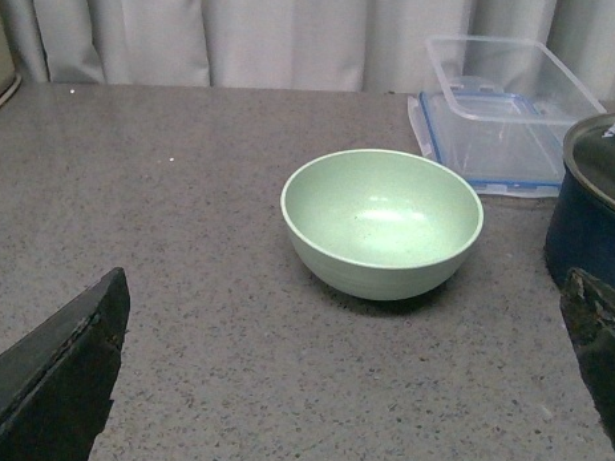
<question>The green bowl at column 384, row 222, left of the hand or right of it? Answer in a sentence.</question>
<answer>I'm going with right.</answer>
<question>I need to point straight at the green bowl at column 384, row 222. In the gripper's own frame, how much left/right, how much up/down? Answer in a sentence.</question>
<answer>It's 64 mm right and 179 mm down in the gripper's frame.</answer>
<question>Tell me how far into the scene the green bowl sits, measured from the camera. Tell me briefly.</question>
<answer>Somewhere near 417 mm.</answer>
